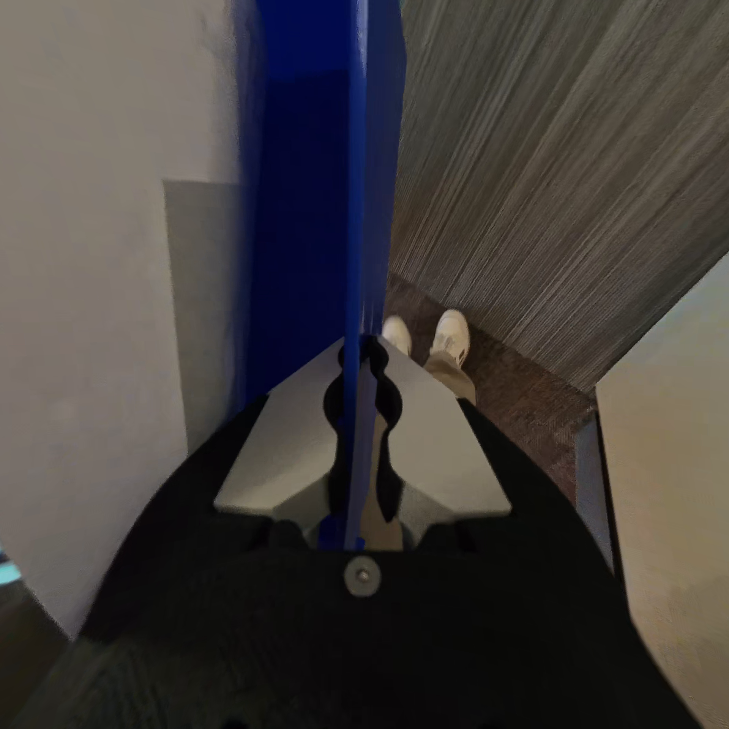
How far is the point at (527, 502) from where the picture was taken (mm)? 65 millimetres or so.
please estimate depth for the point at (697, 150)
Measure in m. The camera is 0.580 metres from the point at (697, 150).
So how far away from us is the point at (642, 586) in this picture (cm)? Somewhere near 35.0 centimetres.
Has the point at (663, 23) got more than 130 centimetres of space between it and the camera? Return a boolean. false
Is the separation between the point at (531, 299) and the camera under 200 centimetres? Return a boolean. true
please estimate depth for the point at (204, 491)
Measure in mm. It's about 67 millimetres away.
